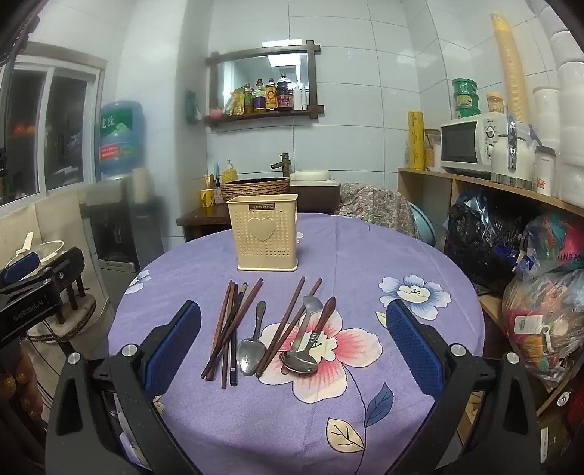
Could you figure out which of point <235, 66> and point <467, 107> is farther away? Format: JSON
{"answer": "point <235, 66>"}
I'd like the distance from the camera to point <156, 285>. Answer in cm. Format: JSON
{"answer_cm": 42.7}
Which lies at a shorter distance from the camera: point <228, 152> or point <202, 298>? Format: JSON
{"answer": "point <202, 298>"}
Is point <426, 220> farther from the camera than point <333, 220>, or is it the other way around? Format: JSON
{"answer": "point <426, 220>"}
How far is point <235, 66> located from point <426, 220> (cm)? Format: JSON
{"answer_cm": 156.1}
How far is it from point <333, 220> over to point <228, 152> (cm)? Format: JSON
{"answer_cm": 97.3}
